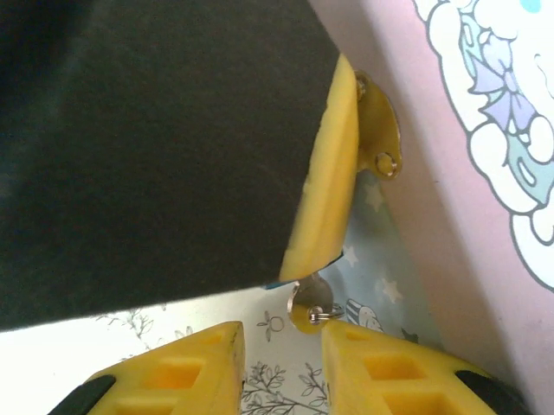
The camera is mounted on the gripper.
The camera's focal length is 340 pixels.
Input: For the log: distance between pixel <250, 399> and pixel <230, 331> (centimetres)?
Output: Pixel <250, 399> and pixel <230, 331> sit about 6.0 cm from each other.
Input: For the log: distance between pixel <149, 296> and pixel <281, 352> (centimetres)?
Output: Pixel <149, 296> and pixel <281, 352> sit about 10.9 cm from each other.
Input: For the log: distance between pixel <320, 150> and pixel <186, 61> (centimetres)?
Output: Pixel <320, 150> and pixel <186, 61> sit about 2.1 cm from each other.
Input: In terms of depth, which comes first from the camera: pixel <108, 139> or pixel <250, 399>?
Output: For pixel <108, 139> versus pixel <250, 399>, closer to the camera is pixel <108, 139>.
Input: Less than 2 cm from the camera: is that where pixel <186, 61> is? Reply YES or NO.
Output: NO
